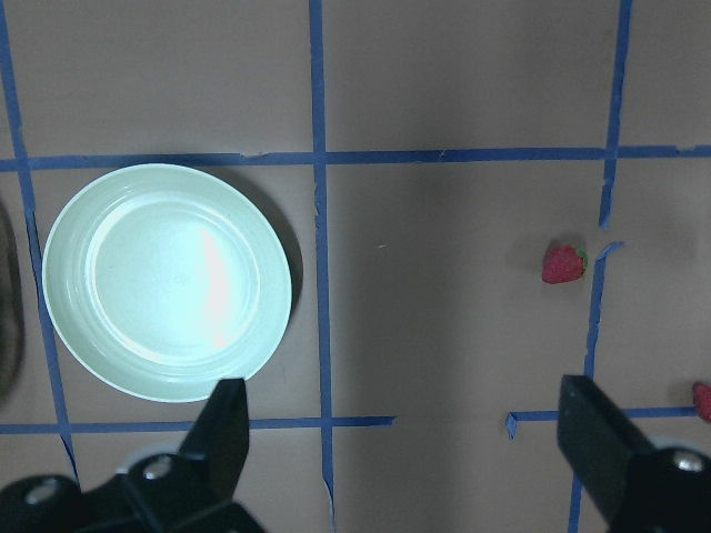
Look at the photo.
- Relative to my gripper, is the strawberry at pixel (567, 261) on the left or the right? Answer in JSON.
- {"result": "right"}
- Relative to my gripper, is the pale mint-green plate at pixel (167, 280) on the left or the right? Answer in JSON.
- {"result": "left"}
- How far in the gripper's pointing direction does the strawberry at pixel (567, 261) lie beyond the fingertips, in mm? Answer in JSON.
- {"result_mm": 268}
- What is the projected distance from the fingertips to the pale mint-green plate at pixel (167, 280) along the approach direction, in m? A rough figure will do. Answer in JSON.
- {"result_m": 0.28}
